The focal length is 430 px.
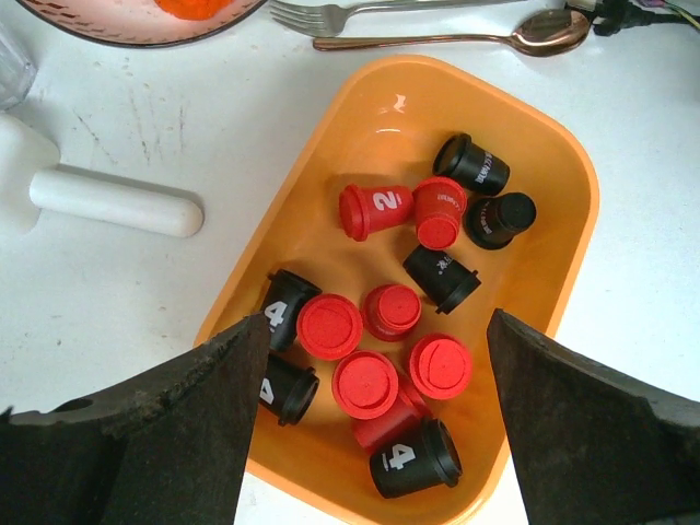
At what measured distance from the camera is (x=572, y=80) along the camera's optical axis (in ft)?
1.098

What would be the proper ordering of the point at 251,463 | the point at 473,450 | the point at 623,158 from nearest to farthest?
the point at 251,463 < the point at 473,450 < the point at 623,158

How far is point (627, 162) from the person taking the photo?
0.327m

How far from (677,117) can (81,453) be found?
435 millimetres

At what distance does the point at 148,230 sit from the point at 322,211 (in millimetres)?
111

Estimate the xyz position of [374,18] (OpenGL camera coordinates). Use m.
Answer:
(0.018, 0.188, -0.325)

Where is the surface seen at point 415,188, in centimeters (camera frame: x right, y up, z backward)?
(4.5, 5.3, -29.8)

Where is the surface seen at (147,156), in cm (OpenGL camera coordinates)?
(-13.7, 7.2, -28.6)

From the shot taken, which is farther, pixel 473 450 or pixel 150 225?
pixel 150 225

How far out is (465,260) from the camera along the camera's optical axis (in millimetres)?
292

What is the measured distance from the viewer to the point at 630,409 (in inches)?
2.67

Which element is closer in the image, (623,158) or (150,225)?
(150,225)

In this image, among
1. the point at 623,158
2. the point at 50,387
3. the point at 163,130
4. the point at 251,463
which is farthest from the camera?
the point at 623,158

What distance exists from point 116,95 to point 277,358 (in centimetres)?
21.2

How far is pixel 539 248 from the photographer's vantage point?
0.272 meters

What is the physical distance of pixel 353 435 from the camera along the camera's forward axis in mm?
262

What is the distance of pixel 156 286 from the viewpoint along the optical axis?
0.887 ft

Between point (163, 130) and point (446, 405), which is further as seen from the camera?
point (163, 130)

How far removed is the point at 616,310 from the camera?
0.303 meters

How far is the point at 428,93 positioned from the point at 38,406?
0.301 m

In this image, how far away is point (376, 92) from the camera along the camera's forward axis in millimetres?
263

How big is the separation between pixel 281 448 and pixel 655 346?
10.51 inches

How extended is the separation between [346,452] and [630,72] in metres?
0.363
